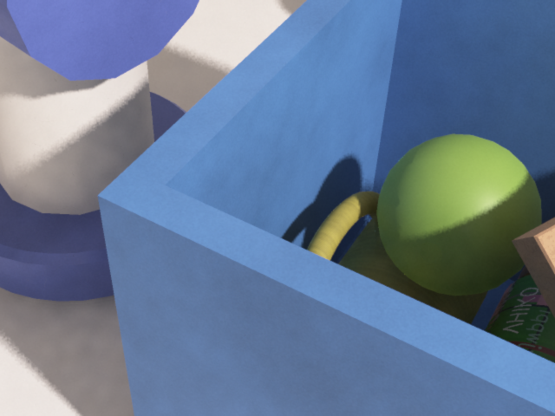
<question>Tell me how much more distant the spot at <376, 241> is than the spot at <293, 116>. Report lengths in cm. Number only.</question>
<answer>6.0</answer>
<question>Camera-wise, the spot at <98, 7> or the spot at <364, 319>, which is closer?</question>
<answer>spot at <364, 319></answer>
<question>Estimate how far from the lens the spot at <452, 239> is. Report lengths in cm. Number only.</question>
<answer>31.5</answer>
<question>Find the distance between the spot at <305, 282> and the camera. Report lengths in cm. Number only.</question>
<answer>22.4</answer>
